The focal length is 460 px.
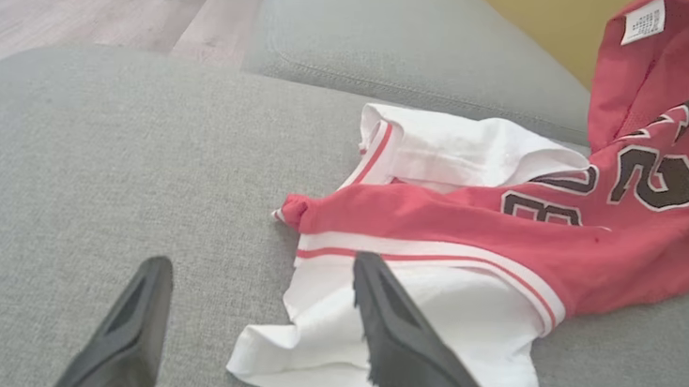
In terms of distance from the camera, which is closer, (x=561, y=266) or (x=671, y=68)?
(x=561, y=266)

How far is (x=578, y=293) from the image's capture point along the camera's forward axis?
9.62 inches

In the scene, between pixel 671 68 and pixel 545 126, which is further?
pixel 545 126

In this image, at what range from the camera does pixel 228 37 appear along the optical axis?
159.4cm

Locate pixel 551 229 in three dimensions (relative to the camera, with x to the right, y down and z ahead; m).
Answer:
(0.112, 0.020, 0.272)

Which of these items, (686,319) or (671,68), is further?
(671,68)

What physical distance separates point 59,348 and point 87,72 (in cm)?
27.4

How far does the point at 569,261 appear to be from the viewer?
0.814 feet

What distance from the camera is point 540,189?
0.29 metres

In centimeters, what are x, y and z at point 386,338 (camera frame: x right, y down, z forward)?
(0.7, 2.6, 8.2)

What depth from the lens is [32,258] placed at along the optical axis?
0.621ft

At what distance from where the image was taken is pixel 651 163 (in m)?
0.33

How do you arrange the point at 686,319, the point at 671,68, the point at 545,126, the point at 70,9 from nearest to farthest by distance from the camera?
the point at 686,319
the point at 671,68
the point at 545,126
the point at 70,9

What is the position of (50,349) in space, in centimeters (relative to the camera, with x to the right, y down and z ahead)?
(-11.7, 6.2, 16.1)

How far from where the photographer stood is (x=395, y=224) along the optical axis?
0.24 metres

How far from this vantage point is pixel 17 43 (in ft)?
3.73

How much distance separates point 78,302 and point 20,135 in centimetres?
14.9

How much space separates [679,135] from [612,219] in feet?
0.27

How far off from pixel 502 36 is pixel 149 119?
750 millimetres

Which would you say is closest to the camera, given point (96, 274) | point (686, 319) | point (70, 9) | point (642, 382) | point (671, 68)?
point (96, 274)

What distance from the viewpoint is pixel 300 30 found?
67.1cm

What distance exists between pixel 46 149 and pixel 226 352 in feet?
0.58
